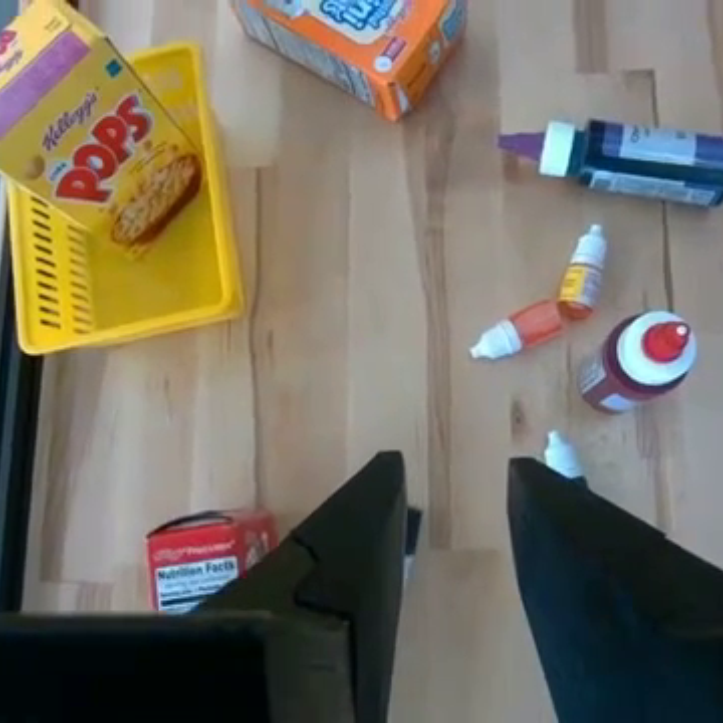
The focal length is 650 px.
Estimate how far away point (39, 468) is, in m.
0.37
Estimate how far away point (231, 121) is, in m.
0.40
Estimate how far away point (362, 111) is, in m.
0.39
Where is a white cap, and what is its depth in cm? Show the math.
Pixel: (559, 137)
Opposite edges: (552, 176), (563, 123)
Span in pixels = √((563 - 552)² + (176 - 123)²) = 54 px
Actual span ≈ 2.7 cm
Depth = focal length × actual span / span in pixels = 650 × 2.7 / 54 = 32.5 cm
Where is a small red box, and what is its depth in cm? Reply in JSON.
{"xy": [205, 545], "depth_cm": 27.7}
